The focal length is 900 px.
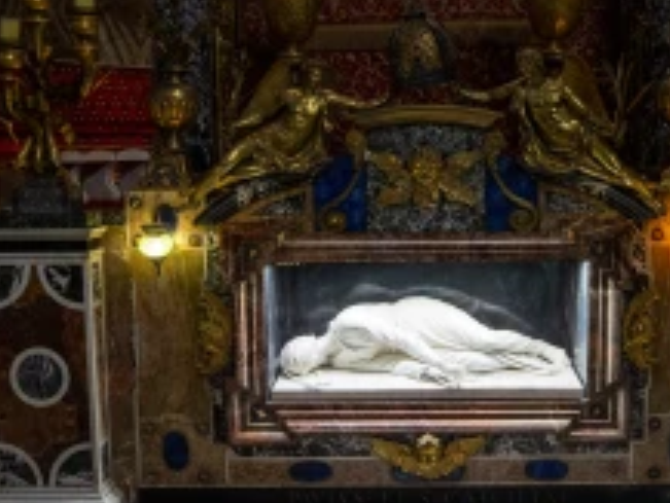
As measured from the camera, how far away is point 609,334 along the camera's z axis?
4105 millimetres

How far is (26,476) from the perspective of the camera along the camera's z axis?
14.6 feet

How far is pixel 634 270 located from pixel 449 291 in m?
0.92

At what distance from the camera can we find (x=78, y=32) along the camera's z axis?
4444 millimetres

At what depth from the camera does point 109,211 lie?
4814 mm

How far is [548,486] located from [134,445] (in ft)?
6.60

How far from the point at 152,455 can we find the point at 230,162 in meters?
1.48

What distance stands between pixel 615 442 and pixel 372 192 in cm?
166

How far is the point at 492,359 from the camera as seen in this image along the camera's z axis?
14.3 feet

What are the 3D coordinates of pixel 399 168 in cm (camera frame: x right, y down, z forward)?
(32, -40, 426)

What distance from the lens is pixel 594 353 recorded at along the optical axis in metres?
4.14

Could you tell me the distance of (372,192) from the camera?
14.1 feet

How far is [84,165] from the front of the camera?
930 centimetres

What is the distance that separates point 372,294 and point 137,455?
137 centimetres

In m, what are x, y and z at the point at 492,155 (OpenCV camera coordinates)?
(0.76, -0.45, 4.18)

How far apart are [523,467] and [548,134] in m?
1.60

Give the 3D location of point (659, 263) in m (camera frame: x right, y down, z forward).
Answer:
(1.55, 0.06, 4.13)

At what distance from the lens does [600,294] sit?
13.5 ft
